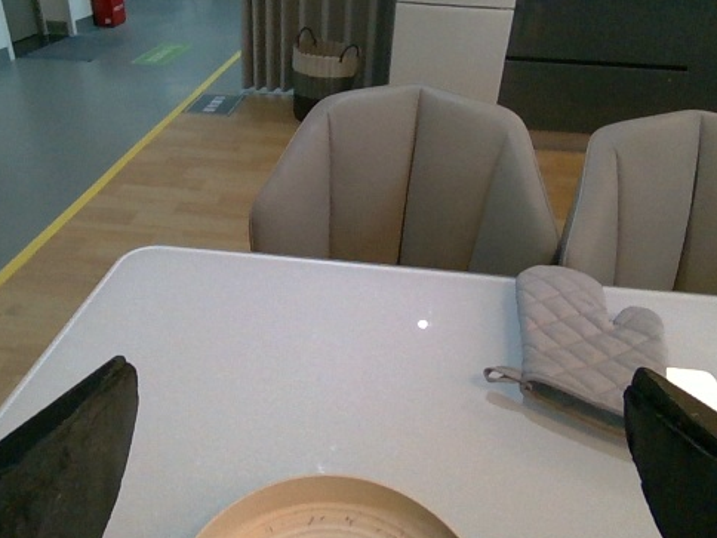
Comparing how far the point at 228,334 and the point at 577,188 are from the camera, the nearer is the point at 228,334.
The additional distance from the camera to the point at 482,220, beyond the point at 499,434, is 37.4 centimeters.
Between the point at 627,285 and the point at 292,525, the one that lies farther from the camera is the point at 627,285.
The depth at the point at 608,175 is 87.2 centimeters.
The vector from the point at 627,285 to the point at 292,525 has a length of 68.1 centimeters.
